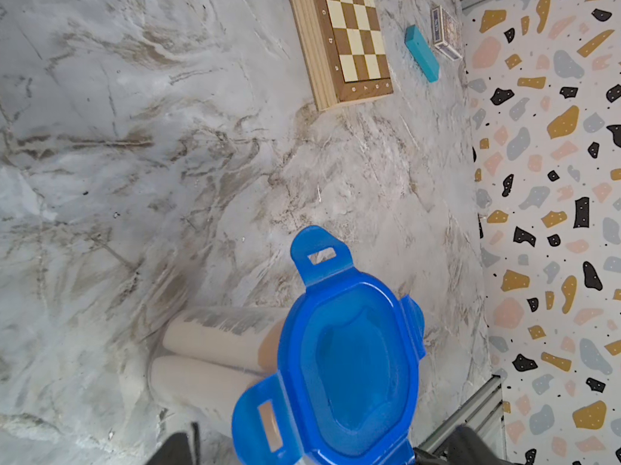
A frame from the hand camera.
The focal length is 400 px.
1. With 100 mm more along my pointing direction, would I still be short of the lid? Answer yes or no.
No.
